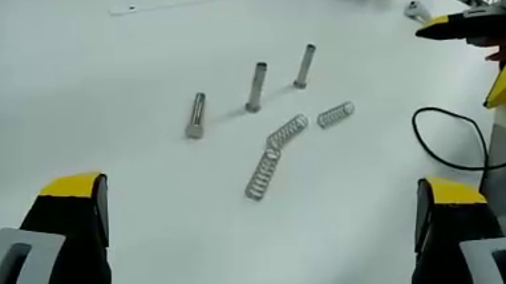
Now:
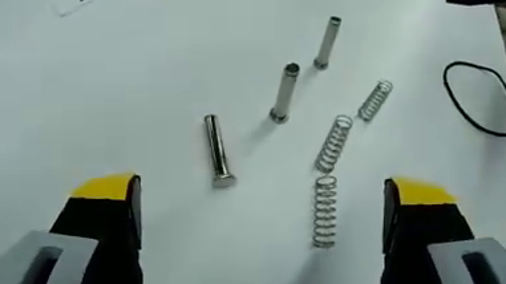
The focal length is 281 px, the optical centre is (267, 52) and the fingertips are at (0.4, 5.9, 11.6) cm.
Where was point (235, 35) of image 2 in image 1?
[240, 54]
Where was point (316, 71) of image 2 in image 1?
[295, 89]
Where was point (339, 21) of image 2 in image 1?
[314, 48]
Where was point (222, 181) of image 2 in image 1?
[194, 129]
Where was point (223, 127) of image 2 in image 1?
[207, 103]
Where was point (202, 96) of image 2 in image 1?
[200, 86]
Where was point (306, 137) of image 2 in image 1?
[268, 125]
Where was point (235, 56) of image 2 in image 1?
[234, 67]
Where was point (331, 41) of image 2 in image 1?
[307, 65]
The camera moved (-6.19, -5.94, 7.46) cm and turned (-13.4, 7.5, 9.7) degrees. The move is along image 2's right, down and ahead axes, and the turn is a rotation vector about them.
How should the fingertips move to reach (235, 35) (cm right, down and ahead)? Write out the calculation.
In image 1: (240, 54)
Lens distortion: small
Corrected for the turn = (240, 54) rotated by (13.4, -7.5, -9.7) degrees = (196, -5)
Disparity in y = -5 - 35 = -40 px
Pixels from centre = -5 - 52 = -57 px
Depth = (focal length · move down - pixels from centre · move ahead) / disparity = (281 · (-5.94) - (-57) · 7.46) / (-40) = (-1669.14 - (-425.22)) / (-40) = -1243.92 / (-40) = 31.1 cm
Right of the camera = (x - centre x) · depth / focal length = (235 - 267) · 31.1 / 281 = -3.5 cm
Down from the camera = (y - centre y) · depth / focal length = (35 - 52) · 31.1 / 281 = -1.9 cm
Offset = (right, down, depth) - fingertips = (-3.5, -1.9, 31.1) - (0.4, 5.9, 11.6) = (-3.9, -7.8, 19.5) cm
Between the fingers? no
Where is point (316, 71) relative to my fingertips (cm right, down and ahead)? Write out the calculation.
In image 1: (295, 89)
Lens distortion: small
Corrected for the turn = (295, 89) rotated by (13.4, -7.5, -9.7) degrees = (258, 21)
Disparity in x = 258 - 316 = -58 px
Pixels from centre = 258 - 267 = -9 px
Depth = (focal length · move right - pixels from centre · move ahead) / disparity = (281 · (-6.19) - (-9) · 7.46) / (-58) = (-1739.39 - (-67.14)) / (-58) = -1672.25 / (-58) = 28.8 cm
Right of the camera = (x - centre x) · depth / focal length = (316 - 267) · 28.8 / 281 = 5.0 cm
Down from the camera = (y - centre y) · depth / focal length = (71 - 52) · 28.8 / 281 = 1.9 cm
Offset = (right, down, depth) - fingertips = (5.0, 1.9, 28.8) - (0.4, 5.9, 11.6) = (4.6, -4.0, 17.2) cm
Between the fingers? no
